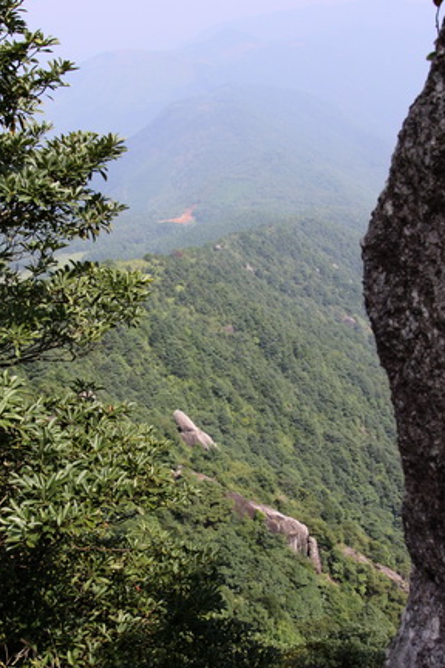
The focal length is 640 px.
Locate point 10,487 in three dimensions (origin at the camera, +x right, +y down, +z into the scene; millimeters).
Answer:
(-1901, 1372, 5467)

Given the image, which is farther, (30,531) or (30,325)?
(30,325)

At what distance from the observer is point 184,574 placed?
27.4 feet

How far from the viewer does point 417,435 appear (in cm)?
346

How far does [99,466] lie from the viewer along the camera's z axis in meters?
5.67

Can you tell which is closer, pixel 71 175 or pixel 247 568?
pixel 71 175

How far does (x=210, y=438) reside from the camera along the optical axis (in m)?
76.8

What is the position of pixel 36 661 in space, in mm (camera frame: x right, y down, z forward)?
(-1525, 2678, 4878)

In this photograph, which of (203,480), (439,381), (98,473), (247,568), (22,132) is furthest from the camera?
(203,480)

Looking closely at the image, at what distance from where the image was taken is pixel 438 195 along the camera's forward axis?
320cm

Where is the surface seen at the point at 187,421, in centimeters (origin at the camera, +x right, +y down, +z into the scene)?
(-400, 1002, 7191)

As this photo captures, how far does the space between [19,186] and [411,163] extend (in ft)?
11.3

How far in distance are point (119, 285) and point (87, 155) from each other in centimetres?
141

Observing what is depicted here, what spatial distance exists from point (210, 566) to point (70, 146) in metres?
5.98

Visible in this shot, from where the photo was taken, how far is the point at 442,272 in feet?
10.5

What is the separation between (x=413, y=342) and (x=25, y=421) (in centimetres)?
311

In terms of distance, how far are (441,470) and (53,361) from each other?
5.26 meters

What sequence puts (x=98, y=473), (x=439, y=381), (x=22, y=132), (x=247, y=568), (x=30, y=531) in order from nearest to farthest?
1. (x=439, y=381)
2. (x=30, y=531)
3. (x=98, y=473)
4. (x=22, y=132)
5. (x=247, y=568)

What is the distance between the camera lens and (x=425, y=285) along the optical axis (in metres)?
3.30

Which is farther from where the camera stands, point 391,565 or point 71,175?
point 391,565

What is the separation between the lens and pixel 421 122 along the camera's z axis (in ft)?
10.6

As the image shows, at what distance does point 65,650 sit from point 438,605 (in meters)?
3.81

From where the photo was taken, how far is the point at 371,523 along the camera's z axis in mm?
76517
